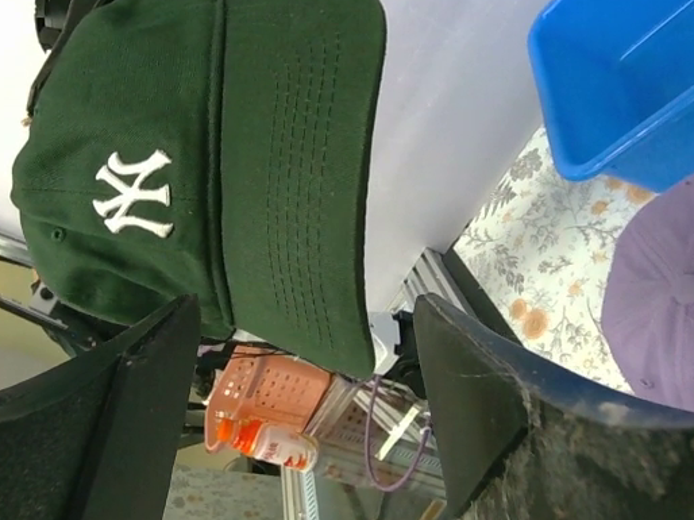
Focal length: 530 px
### Please say if the lavender hat is on the left or right of the tool.
Right

### Is the green brim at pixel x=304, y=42 beyond where the jaws end up after a 2 inches advance along their pointing direction? (yes/no)
Yes

### How far forward of the tool tip is the dark green cap, along the tool axis?
2.7 inches

### What's the straight-line gap from fingertip to the white emblem?
4.3 inches

### How far does the dark green cap sit to either side of the jaws?
Left by 1.8 inches

